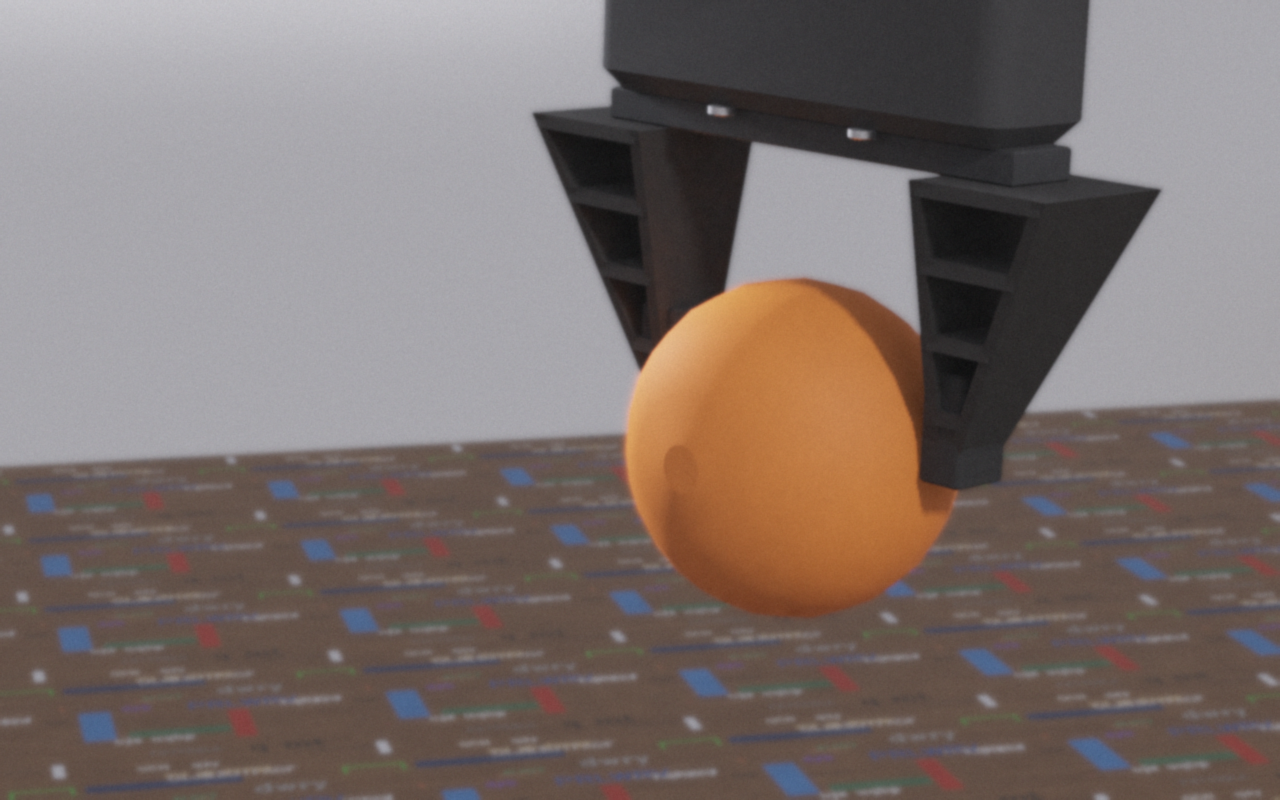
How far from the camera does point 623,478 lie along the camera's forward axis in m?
4.663

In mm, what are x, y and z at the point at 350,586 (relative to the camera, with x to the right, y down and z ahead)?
(-383, 247, 4067)

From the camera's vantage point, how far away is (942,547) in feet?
14.019

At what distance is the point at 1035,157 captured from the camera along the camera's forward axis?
0.508 m

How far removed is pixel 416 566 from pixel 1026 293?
12.100 ft

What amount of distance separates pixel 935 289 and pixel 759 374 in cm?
3.4

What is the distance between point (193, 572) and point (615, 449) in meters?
0.926

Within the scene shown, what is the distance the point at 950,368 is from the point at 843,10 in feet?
0.208

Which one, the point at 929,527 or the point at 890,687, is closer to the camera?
the point at 929,527

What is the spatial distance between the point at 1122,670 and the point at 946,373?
3.250 meters

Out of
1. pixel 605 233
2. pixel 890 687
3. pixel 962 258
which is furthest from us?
pixel 890 687

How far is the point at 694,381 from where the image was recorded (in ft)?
1.750

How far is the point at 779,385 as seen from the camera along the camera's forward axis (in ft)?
1.724

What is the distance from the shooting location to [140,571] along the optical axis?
4.136m

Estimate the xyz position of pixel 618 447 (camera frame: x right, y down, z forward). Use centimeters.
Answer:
(-3.4, 7.5, 486.6)

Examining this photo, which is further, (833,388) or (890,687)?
(890,687)

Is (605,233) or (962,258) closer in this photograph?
(962,258)

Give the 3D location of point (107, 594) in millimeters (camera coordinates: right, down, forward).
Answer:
(-697, 254, 4025)

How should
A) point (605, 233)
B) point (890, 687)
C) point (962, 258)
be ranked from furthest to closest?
point (890, 687) > point (605, 233) > point (962, 258)

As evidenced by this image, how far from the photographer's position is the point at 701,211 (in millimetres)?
573

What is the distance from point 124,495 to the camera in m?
4.549

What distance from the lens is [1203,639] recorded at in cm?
384.2

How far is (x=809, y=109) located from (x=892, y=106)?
2.1cm
